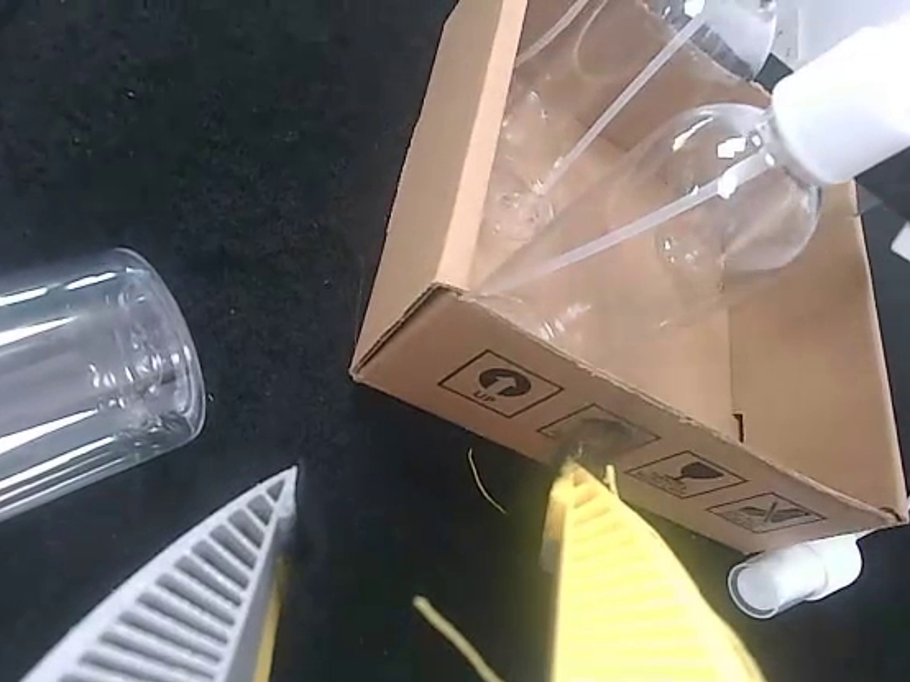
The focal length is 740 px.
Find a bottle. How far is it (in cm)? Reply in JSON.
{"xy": [703, 212], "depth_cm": 16.0}
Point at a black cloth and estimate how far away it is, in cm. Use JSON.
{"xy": [225, 138], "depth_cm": 22.0}
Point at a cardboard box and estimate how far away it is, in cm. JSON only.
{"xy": [730, 401], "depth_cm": 27.0}
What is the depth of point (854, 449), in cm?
22.0
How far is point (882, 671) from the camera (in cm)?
25.4
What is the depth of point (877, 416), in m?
0.219
